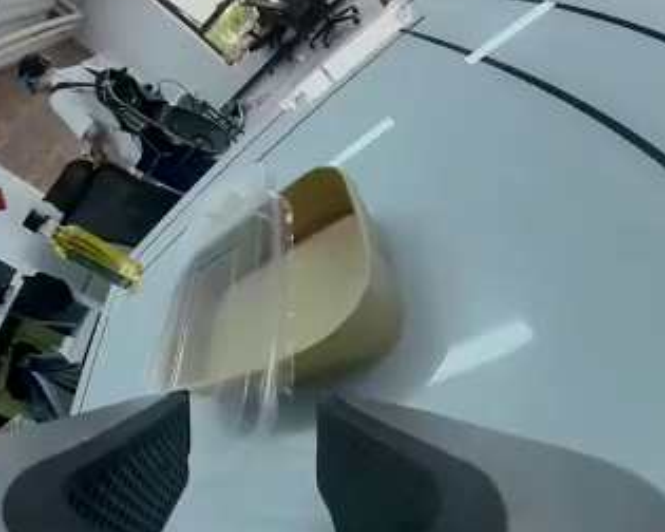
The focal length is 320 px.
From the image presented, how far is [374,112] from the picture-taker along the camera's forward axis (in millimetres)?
281

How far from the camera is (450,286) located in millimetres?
164

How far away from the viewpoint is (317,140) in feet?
1.054

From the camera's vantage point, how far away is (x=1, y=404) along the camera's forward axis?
97.8cm

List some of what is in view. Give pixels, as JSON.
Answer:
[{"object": "tray", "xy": [277, 277]}]

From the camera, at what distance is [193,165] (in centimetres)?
167.8

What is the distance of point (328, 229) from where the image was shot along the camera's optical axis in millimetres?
221

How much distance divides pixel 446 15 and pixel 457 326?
0.316m

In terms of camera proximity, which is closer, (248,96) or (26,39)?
(26,39)

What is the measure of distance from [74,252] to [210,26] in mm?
4927

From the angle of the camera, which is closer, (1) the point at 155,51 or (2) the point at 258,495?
(2) the point at 258,495

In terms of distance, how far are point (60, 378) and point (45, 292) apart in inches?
24.88

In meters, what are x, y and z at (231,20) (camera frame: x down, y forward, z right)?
(-3.566, 3.706, -1.287)

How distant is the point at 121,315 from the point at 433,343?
1.641ft

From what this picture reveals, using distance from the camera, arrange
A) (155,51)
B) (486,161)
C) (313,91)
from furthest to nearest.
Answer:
(155,51) → (313,91) → (486,161)

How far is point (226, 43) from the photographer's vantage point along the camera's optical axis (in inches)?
154.56

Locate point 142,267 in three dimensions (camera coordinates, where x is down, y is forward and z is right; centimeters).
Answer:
(0.6, 49.2, -32.7)

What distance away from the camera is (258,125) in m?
0.444
